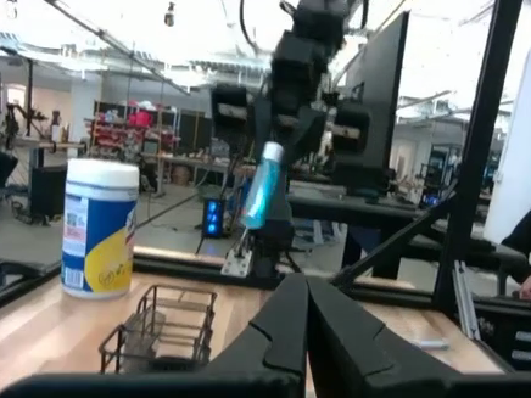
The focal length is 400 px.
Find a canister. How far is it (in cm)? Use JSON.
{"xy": [100, 228], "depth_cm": 38.1}
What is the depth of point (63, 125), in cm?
401.2
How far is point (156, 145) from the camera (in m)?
4.008
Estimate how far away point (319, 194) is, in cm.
74.2
